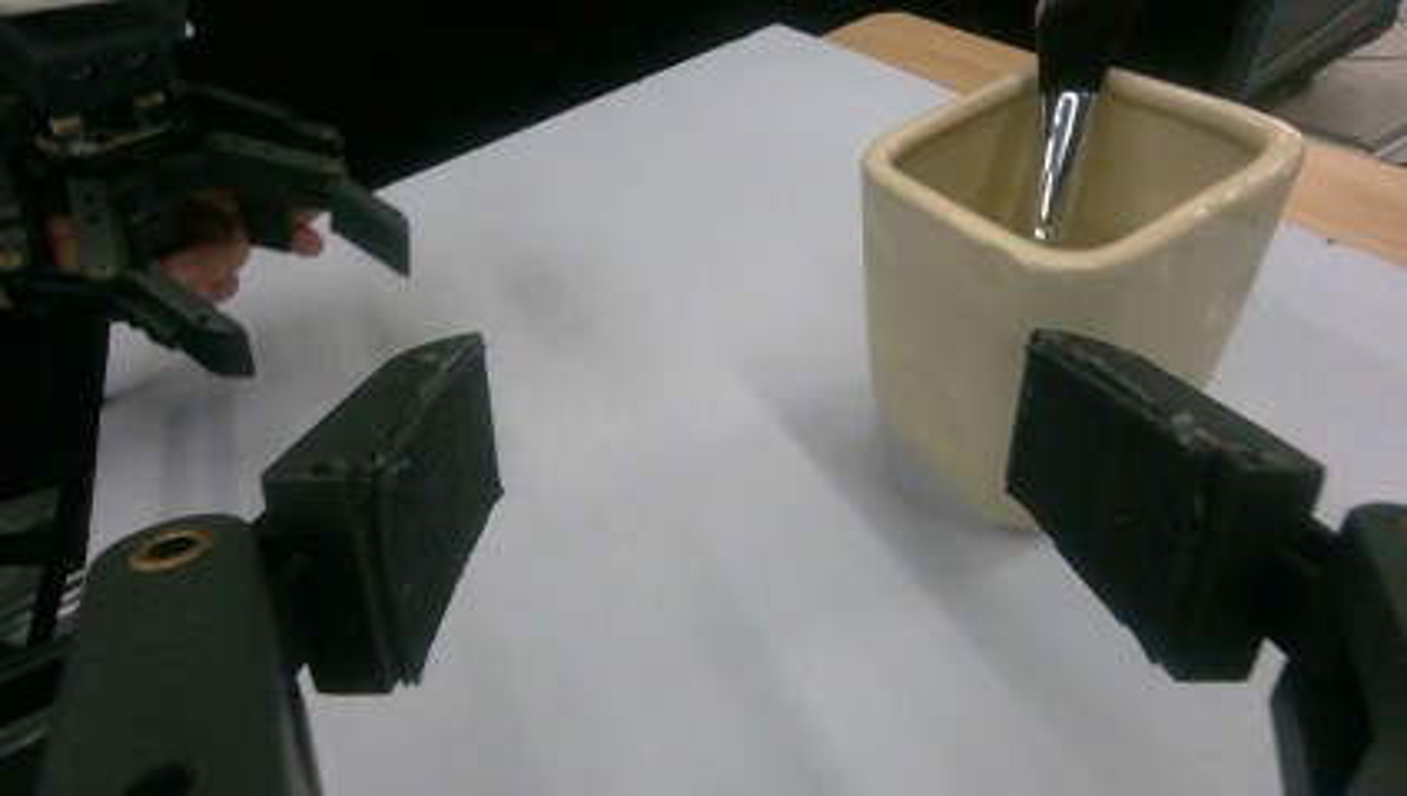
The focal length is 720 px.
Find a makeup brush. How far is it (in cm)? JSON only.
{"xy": [1076, 61], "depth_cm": 19.2}
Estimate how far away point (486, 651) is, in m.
0.235
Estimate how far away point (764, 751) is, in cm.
19.8
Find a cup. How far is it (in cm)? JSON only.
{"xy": [1159, 150], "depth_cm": 19.7}
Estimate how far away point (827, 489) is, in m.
0.254
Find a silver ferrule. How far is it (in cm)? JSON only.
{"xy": [1066, 107], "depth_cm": 19.7}
